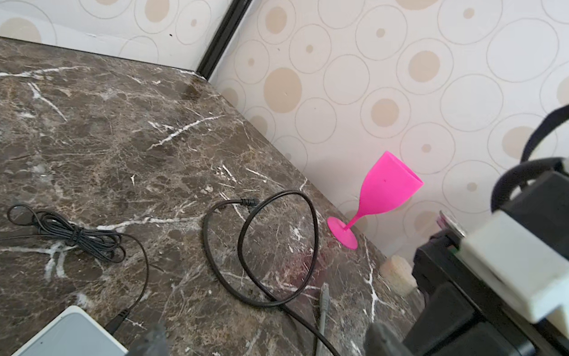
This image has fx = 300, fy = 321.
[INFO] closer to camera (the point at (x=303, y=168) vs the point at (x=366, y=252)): point at (x=366, y=252)
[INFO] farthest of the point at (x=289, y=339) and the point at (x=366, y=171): point at (x=366, y=171)
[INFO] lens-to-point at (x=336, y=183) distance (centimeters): 74.9
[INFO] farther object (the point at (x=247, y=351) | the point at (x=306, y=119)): point at (x=306, y=119)
